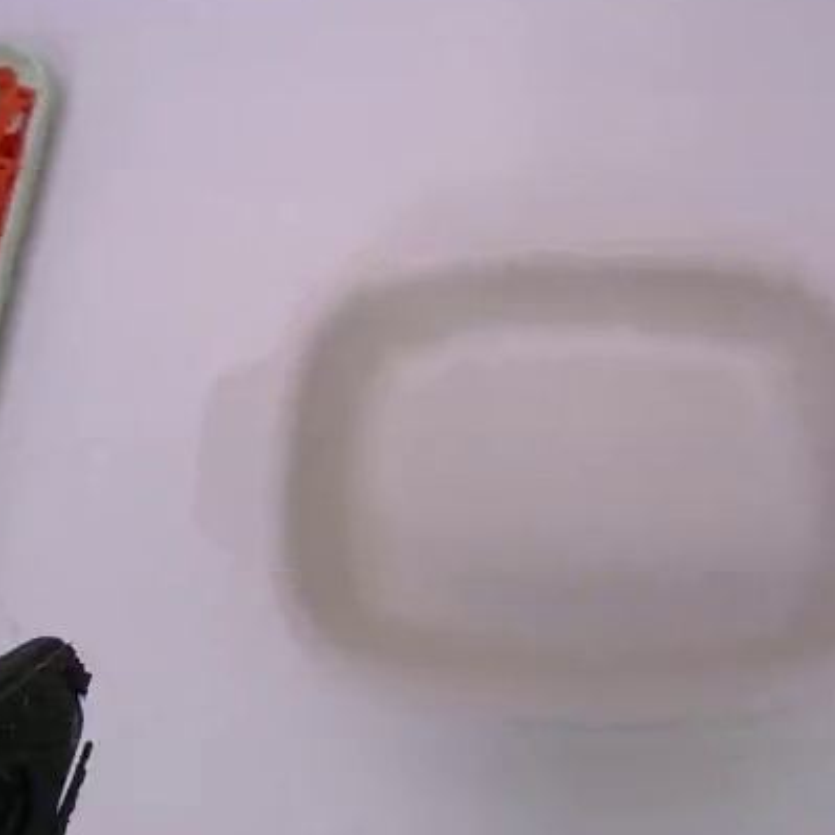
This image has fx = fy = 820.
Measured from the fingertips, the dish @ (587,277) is 19.9 centimeters away.
